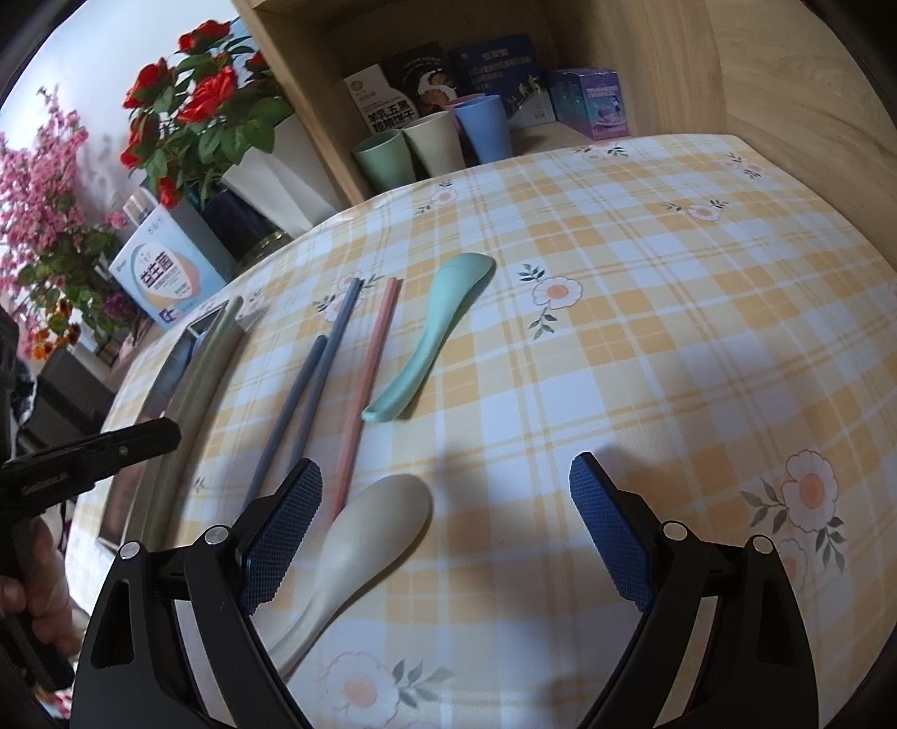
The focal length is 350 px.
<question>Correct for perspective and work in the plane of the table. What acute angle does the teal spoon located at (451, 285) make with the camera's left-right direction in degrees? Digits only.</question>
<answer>60</answer>
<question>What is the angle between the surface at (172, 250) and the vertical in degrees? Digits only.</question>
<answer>2</answer>
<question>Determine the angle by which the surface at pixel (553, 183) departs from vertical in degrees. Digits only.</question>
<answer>90</answer>
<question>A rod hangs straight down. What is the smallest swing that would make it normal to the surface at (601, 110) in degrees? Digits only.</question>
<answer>89</answer>
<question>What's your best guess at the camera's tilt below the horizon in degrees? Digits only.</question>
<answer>45</answer>
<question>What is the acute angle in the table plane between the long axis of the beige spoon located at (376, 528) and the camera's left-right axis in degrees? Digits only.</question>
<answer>56</answer>
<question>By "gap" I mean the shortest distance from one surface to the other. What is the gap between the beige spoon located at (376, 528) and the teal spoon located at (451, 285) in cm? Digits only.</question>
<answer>2.9</answer>
